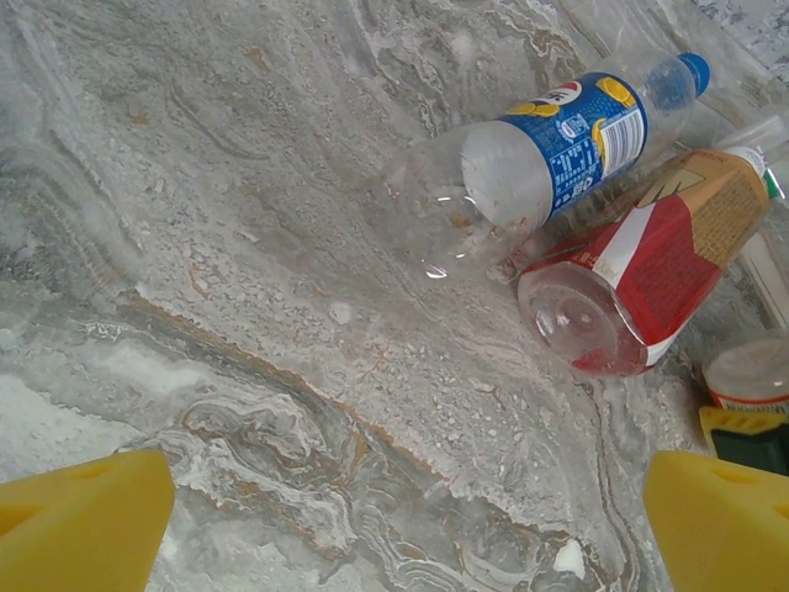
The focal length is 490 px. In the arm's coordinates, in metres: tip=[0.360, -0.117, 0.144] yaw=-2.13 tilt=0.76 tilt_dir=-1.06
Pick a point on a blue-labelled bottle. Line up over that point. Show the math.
Blue-labelled bottle: pixel (466, 194)
Going straight down, the gripper lands at: (283, 433)
Error right in the picture ≈ 0.055 m
Error up in the picture ≈ 0.093 m
Picture right, in the arm's axes = (cos(yaw), sin(yaw)) = (cos(-2.13), sin(-2.13)) = (-0.531, -0.848)
Picture up, in the arm's axes = (-sin(yaw), cos(yaw)) = (0.848, -0.531)
Move = error right × picture right + error up × picture up = 0.055 × (-0.531, -0.848) + 0.093 × (0.848, -0.531) = (0.050, -0.096) m
Goal = tip + move = (0.360, -0.117) + (0.050, -0.096) = (0.410, -0.213) m
Distance to move = √(0.050² + (-0.096)²) = 0.108 m
Lined up to begin with (within 0.02 m)? 0.108 ≥ 0.02, so no
